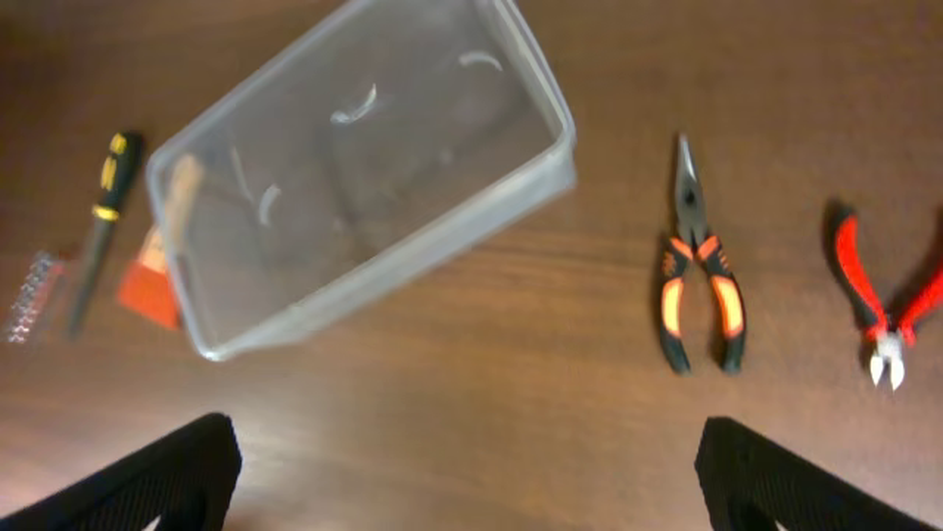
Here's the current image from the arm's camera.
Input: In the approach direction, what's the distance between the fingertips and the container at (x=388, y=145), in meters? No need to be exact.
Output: 0.37
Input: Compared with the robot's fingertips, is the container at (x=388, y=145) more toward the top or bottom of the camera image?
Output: top
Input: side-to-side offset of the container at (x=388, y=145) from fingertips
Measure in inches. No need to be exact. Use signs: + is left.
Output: +3
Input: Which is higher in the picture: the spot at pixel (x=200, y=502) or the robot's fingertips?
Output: the robot's fingertips
